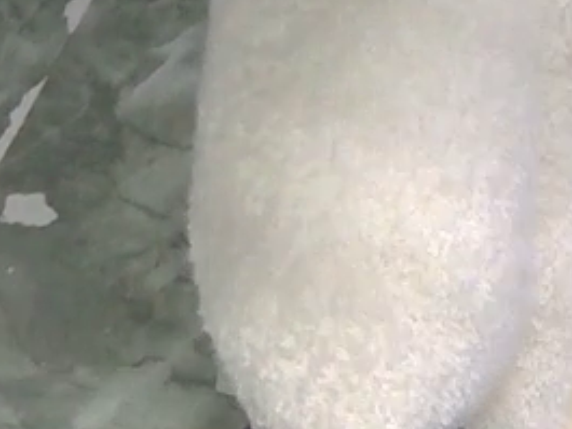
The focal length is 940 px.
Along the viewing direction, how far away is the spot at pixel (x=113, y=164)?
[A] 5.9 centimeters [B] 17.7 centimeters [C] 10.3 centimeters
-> [B] 17.7 centimeters
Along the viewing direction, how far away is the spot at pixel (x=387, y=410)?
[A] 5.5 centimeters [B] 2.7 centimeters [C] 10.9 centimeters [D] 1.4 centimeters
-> [C] 10.9 centimeters
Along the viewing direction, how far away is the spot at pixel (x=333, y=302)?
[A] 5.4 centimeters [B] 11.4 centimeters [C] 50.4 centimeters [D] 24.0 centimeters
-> [B] 11.4 centimeters
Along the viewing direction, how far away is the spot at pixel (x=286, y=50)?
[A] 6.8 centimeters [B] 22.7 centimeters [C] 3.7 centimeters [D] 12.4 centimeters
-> [D] 12.4 centimeters
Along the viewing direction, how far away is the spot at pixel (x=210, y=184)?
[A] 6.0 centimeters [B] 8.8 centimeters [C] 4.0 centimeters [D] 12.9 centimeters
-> [D] 12.9 centimeters
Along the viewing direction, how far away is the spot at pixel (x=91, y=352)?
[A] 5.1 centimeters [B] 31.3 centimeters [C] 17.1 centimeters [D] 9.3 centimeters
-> [C] 17.1 centimeters
